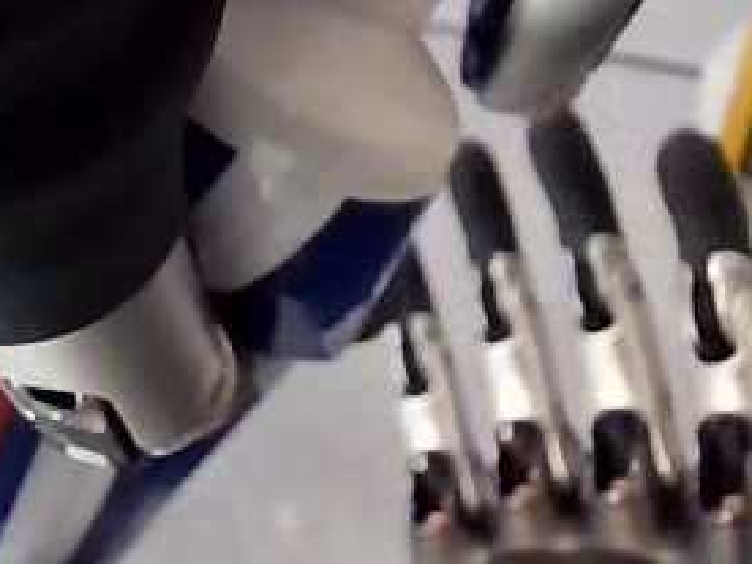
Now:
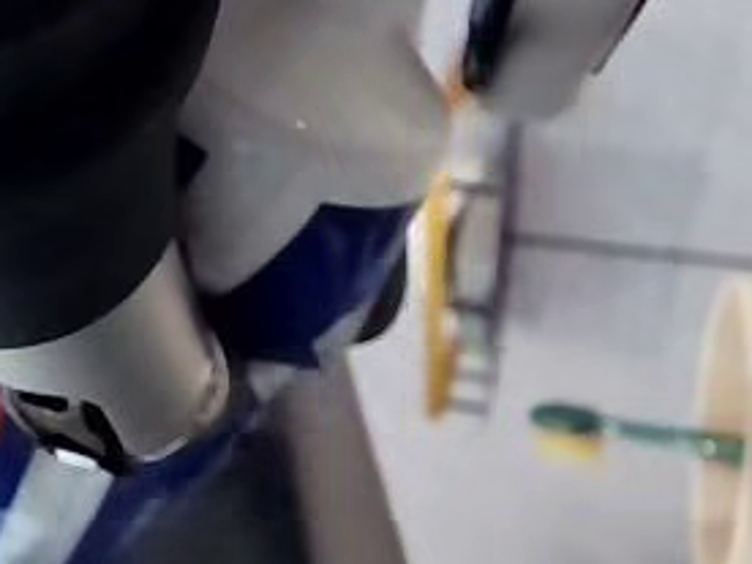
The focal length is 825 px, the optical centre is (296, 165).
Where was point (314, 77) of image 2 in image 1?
moved
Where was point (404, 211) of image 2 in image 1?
on the gripper
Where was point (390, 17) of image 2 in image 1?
moved
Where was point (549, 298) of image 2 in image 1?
out of view
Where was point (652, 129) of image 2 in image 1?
out of view
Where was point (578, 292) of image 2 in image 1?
out of view
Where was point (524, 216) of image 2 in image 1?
out of view
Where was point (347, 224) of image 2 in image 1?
on the gripper
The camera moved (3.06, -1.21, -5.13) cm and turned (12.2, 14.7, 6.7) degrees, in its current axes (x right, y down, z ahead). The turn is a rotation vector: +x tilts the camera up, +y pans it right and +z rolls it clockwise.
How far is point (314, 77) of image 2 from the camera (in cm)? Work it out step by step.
Match in image 1: it moved, so can't triangulate
Estimated depth ≈ 8.9 cm
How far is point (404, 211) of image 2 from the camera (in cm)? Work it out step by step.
Match in image 1: it moves with the camera, so can't triangulate
Estimated depth ≈ 10.3 cm
